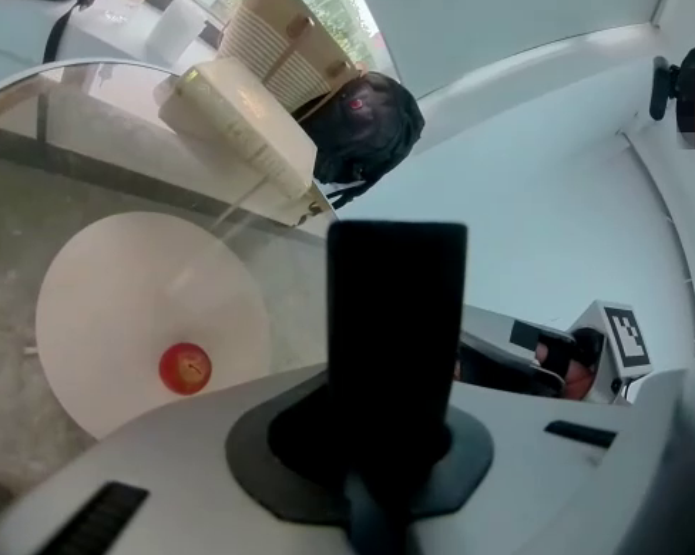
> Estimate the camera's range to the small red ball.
27.2 cm
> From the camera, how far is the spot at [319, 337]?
106.9 cm
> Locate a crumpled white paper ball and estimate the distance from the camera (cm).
Not in frame
